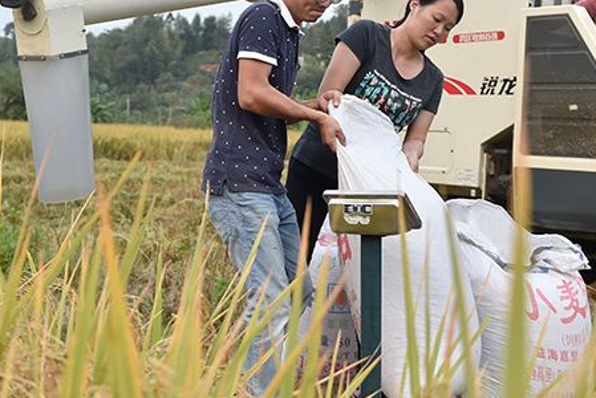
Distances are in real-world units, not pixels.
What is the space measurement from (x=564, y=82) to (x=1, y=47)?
201 ft

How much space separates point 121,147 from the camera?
13866mm

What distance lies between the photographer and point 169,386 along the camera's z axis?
881 millimetres

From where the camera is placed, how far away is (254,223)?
2507 millimetres

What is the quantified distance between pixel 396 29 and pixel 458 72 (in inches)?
87.9

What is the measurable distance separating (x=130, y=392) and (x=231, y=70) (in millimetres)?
1934

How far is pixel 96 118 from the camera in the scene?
33.4 meters

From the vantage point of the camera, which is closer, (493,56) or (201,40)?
(493,56)

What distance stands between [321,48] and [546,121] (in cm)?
3515

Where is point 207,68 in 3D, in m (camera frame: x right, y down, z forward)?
(-5.72, -8.28, 48.93)

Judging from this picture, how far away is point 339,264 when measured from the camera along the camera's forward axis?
2.73m

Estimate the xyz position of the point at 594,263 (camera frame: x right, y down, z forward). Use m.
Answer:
(1.84, 0.40, 4.96)

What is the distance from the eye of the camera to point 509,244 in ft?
9.89

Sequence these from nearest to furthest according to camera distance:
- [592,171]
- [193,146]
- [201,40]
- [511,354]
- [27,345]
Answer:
[511,354]
[27,345]
[592,171]
[193,146]
[201,40]

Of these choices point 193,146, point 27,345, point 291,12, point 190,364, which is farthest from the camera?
point 193,146

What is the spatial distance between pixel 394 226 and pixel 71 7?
1688 mm

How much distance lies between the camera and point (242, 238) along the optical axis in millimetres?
2512

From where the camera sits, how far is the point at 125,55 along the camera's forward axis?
166ft

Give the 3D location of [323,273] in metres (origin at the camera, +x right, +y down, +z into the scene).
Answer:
(0.03, 0.08, 0.89)

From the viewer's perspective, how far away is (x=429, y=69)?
9.87 ft

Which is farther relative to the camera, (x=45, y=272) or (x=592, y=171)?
(x=592, y=171)

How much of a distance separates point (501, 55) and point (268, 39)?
2.76m

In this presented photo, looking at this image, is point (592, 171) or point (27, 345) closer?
point (27, 345)
